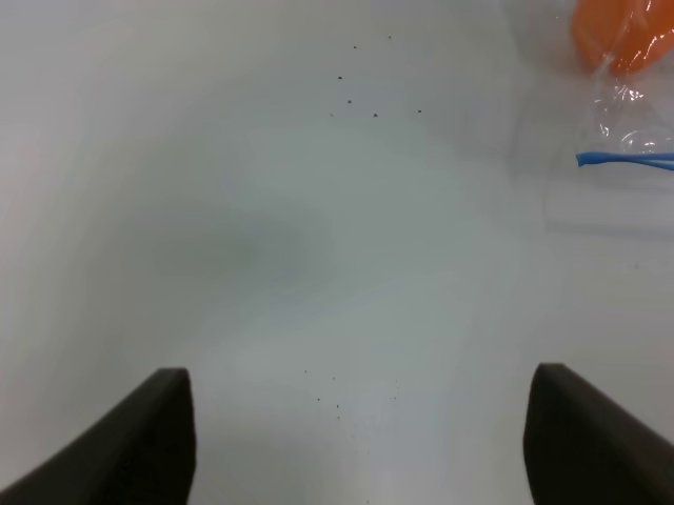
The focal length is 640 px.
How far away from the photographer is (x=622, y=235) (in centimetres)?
42.9

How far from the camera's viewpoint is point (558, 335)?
1.286 ft

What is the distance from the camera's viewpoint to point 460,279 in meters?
0.412

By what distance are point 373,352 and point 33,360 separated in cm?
20.3

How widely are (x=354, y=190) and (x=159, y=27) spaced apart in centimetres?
23.0

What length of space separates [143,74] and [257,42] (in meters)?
0.094

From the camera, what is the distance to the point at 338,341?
390 millimetres

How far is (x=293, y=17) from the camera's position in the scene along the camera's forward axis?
0.540m

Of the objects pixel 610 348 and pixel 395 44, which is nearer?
pixel 610 348

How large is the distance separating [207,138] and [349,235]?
0.439 ft

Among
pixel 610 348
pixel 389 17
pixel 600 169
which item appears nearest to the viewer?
pixel 610 348

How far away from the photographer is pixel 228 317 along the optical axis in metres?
0.399

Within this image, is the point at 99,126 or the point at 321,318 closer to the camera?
the point at 321,318

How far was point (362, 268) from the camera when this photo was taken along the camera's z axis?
416mm

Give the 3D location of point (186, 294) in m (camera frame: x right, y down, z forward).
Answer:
(-0.095, 0.029, 0.408)

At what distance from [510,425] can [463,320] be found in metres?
0.068

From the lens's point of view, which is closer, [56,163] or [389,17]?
[56,163]

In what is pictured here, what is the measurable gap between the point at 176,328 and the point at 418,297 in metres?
0.152

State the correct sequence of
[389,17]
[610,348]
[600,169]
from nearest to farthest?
[610,348], [600,169], [389,17]

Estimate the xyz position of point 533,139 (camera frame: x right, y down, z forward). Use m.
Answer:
(0.145, -0.080, 0.472)

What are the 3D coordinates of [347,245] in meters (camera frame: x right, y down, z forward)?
(0.007, -0.002, 0.425)

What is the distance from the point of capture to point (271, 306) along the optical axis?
15.85 inches

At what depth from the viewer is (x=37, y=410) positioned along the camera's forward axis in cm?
36.9
